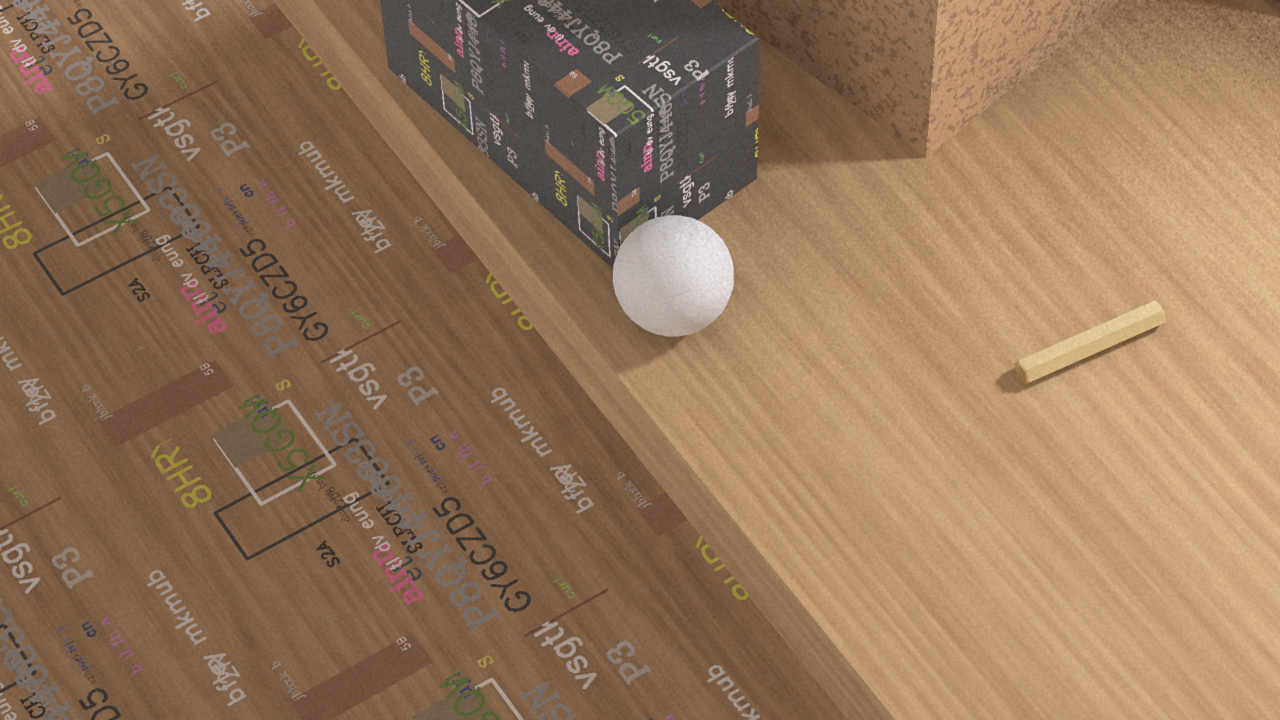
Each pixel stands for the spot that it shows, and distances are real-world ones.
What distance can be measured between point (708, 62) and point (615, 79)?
3.1cm

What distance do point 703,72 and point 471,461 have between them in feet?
3.125

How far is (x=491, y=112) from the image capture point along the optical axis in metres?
1.126

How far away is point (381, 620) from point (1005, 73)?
872 mm

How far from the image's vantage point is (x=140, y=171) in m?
2.147

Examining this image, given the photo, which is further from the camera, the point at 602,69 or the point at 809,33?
the point at 809,33

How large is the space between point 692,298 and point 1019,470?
11.9 cm

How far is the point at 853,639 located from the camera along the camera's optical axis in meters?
1.033

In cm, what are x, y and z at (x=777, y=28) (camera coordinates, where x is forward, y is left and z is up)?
(116.9, -4.8, 11.6)

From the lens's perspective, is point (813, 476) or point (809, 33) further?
point (809, 33)

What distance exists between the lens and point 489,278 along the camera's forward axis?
209.0 cm

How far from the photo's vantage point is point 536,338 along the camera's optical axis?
6.762 ft

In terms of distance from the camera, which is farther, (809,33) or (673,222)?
(809,33)

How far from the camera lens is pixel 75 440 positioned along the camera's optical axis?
202.2 centimetres

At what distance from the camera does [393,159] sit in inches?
84.60

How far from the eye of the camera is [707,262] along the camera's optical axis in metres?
1.077

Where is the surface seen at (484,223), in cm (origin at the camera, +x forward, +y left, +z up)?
(113.6, 5.3, 4.7)
